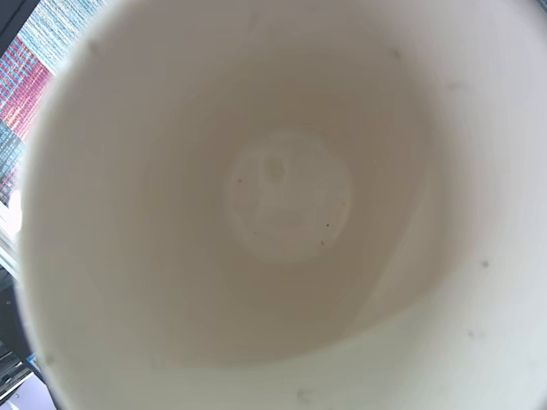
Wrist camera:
- is the spot at pixel (292, 394) closer than 3 cm to the camera
- no
- is the spot at pixel (29, 234) closer than 11 cm to the camera
- yes
- is the spot at pixel (90, 7) closer than 30 cm to the camera
- no
- is the spot at pixel (28, 99) closer than 40 cm to the camera
- no
